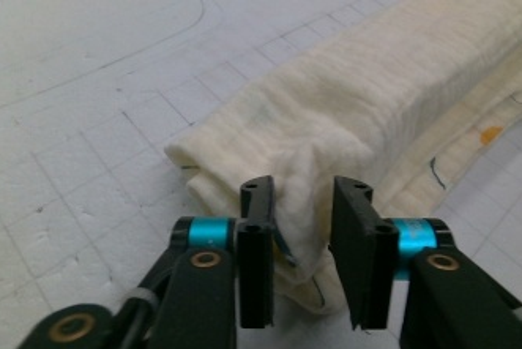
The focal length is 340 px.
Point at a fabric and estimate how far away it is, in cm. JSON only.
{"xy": [374, 106], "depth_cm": 11.0}
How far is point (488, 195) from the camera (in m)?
0.150
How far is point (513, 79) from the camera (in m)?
0.185
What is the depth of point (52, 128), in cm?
14.4
